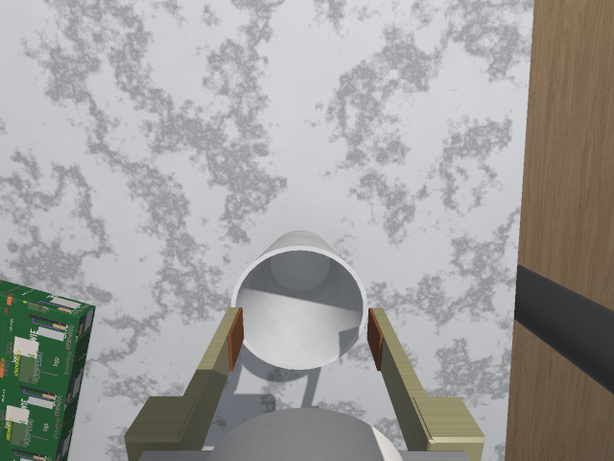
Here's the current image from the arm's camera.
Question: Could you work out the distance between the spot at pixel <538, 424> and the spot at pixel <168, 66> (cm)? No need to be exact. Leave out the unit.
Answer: 161

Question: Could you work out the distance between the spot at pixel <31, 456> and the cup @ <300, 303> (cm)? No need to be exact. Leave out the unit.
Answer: 34

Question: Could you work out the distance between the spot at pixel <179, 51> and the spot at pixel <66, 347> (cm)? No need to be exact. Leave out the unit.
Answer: 29

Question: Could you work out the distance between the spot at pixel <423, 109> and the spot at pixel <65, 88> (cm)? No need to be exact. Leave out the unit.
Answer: 31

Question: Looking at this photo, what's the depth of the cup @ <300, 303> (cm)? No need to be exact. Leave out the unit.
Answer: 27

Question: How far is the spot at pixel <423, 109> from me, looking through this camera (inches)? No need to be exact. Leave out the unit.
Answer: 10

